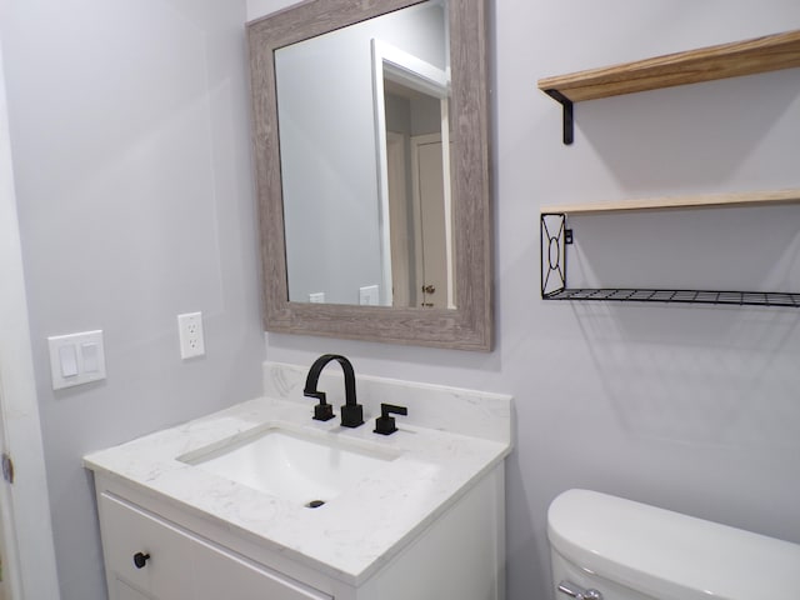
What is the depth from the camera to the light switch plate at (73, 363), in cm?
119.1
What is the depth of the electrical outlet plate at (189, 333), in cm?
144.1
